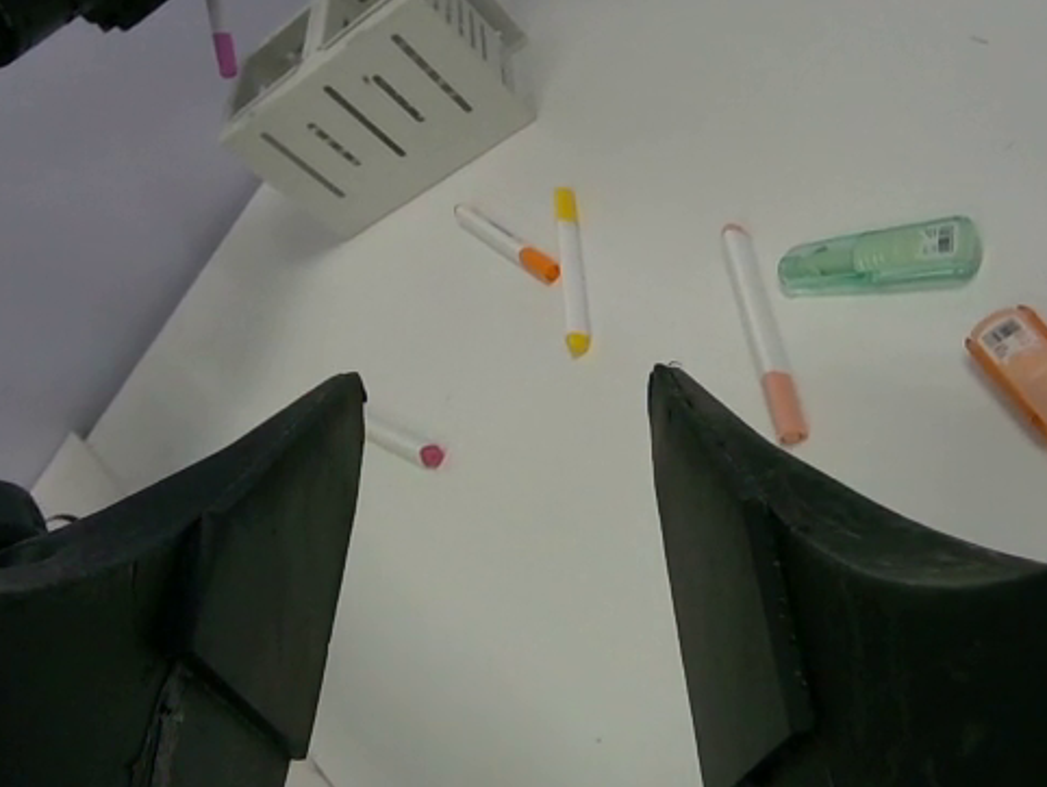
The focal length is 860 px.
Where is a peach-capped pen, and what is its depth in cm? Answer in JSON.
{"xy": [761, 331], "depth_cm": 38.7}
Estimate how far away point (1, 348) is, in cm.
75.0
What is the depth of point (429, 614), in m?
0.424
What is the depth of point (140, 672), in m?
0.066
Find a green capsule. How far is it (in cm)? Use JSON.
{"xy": [880, 259], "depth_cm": 36.1}
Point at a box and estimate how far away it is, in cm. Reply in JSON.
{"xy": [381, 85], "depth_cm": 57.8}
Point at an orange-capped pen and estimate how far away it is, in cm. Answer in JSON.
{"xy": [507, 242], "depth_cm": 53.6}
